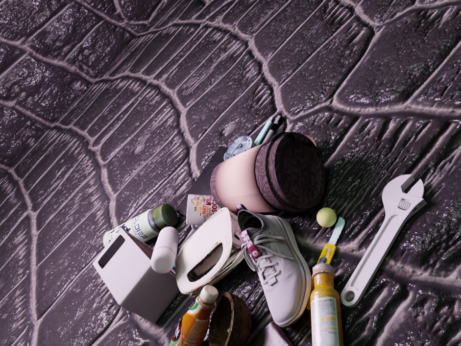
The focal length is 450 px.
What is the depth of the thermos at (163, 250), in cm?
105.9
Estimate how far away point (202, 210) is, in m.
1.07
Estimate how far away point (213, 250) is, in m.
0.93
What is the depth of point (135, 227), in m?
1.23
